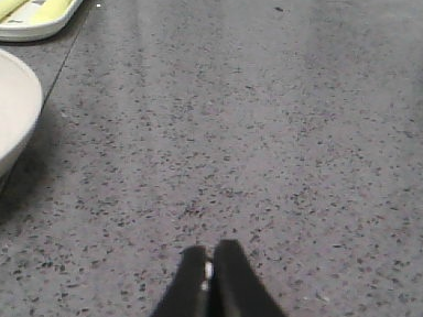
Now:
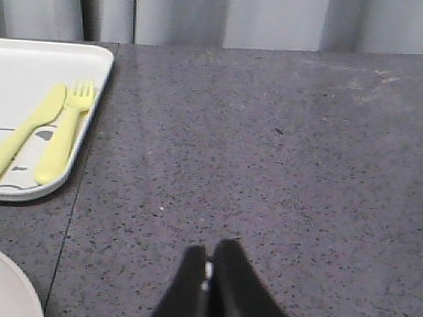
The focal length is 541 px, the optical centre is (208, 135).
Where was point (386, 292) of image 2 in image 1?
[391, 106]
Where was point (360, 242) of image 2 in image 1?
[364, 76]
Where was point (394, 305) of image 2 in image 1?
[400, 115]
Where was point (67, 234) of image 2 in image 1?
[65, 65]
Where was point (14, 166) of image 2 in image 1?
[10, 20]
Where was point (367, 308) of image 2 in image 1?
[372, 116]
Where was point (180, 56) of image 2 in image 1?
out of view
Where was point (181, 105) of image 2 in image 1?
out of view
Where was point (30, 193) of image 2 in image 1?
[26, 29]
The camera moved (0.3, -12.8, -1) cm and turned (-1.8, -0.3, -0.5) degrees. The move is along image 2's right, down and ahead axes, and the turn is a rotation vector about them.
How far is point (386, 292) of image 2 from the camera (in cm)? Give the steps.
Same point in image 1: (391, 106)
Lens distortion: small
With the camera's turn undone = (391, 106) rotated by (1.8, 0.3, 0.5) degrees = (395, 90)
Shift in y = 90 - 292 = -202 px
Pixels from centre = 90 - 135 = -45 px
Depth = (focal length · move down - pixels from centre · move ahead) / shift = (541 · (-12.8) - (-45) · (-1)) / (-202) = (-6924.8 - 45) / (-202) = -6969.8 / (-202) = 34.5 cm
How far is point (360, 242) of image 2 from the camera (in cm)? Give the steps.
Same point in image 1: (364, 76)
Lens distortion: small
With the camera's turn undone = (364, 76) rotated by (1.8, 0.3, 0.5) degrees = (368, 60)
Shift in y = 60 - 242 = -182 px
Pixels from centre = 60 - 135 = -75 px
Depth = (focal length · move down - pixels from centre · move ahead) / shift = (541 · (-12.8) - (-75) · (-1)) / (-182) = (-6924.8 - 75) / (-182) = -6999.8 / (-182) = 38.5 cm
